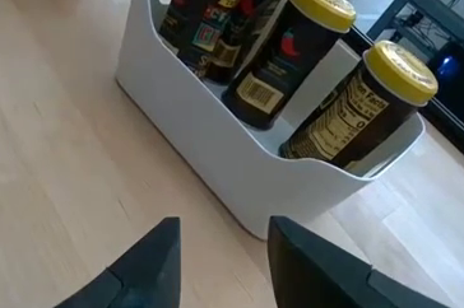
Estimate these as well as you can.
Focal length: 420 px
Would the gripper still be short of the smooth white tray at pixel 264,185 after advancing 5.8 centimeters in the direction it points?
Yes
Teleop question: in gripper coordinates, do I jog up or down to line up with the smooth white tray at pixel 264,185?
Down
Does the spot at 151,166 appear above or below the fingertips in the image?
Above
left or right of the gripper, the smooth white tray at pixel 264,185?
Right
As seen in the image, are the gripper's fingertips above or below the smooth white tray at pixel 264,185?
Below
